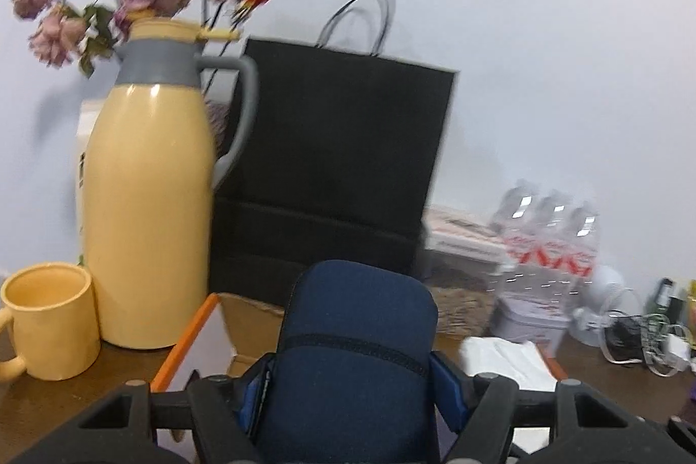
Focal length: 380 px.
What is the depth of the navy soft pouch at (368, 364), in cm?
14.0
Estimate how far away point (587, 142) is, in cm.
51.1
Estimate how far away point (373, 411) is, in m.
0.118
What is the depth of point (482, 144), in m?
0.522
